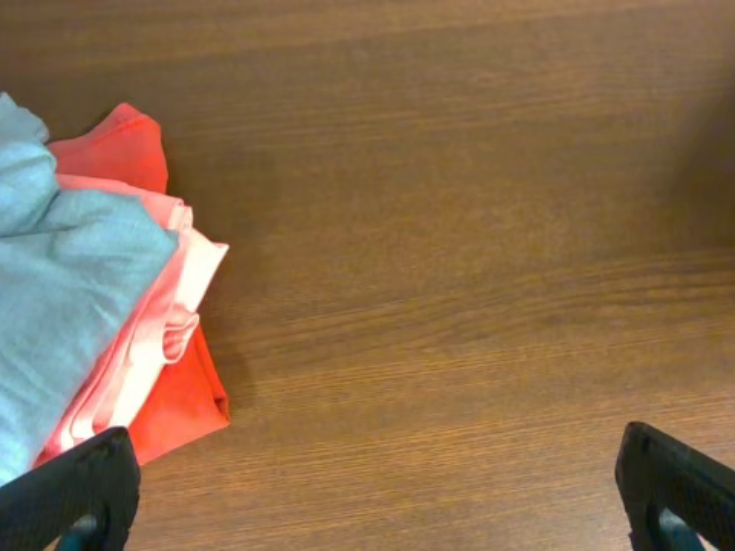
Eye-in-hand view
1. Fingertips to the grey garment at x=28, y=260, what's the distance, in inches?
8.8
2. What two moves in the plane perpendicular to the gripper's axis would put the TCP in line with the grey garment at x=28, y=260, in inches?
left: 6.7, down: 1.0
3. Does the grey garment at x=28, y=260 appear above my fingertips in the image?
yes
